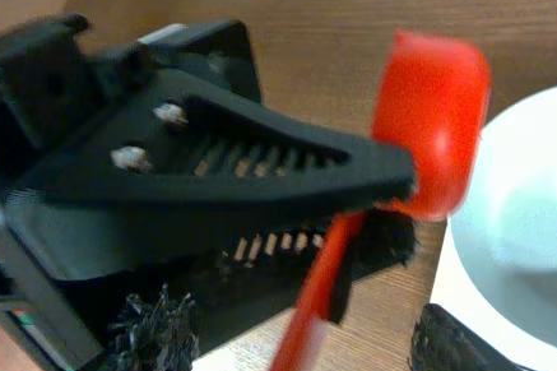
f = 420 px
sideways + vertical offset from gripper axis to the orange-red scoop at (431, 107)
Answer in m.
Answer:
Go 0.030 metres right and 0.043 metres up.
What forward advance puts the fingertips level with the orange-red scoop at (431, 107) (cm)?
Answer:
Something like 2.6 centimetres.
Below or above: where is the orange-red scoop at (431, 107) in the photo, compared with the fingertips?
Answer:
The orange-red scoop at (431, 107) appears above the fingertips in the photo.
